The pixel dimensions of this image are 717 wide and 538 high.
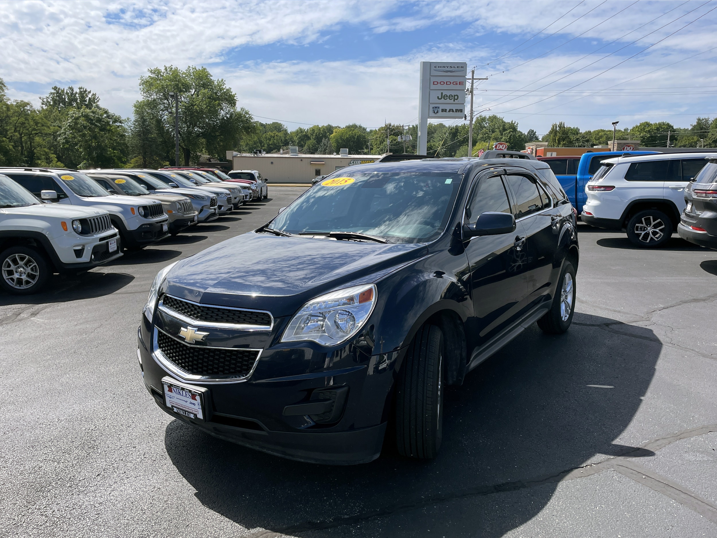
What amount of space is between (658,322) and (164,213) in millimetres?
9612

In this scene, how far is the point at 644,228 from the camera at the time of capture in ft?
37.8

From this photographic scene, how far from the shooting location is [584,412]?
3666 millimetres

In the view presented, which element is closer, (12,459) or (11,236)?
(12,459)

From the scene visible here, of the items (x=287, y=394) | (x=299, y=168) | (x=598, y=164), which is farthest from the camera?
(x=299, y=168)

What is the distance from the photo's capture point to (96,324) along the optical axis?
5852mm

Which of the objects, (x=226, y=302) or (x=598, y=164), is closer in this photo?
(x=226, y=302)

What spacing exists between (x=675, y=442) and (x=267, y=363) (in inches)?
103

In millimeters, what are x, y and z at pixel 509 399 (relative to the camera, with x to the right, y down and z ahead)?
(1125, 970, 3871)

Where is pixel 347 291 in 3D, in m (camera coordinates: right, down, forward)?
(-0.06, 0.11, 2.62)

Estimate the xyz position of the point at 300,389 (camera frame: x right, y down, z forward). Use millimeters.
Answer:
(-269, 560, 2416)

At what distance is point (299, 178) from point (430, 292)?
7774 centimetres

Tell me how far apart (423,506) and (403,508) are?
0.10 m

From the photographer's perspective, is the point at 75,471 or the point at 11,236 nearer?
the point at 75,471

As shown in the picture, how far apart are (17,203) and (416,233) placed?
7.11 meters

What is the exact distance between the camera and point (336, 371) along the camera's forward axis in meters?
2.43

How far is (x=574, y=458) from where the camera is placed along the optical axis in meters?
3.05

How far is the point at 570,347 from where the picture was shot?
5043 millimetres

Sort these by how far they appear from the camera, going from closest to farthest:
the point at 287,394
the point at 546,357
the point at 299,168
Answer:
1. the point at 287,394
2. the point at 546,357
3. the point at 299,168

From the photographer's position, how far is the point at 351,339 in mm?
2475

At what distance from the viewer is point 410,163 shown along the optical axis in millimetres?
4332

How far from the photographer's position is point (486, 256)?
3594 millimetres

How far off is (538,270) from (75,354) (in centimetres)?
426
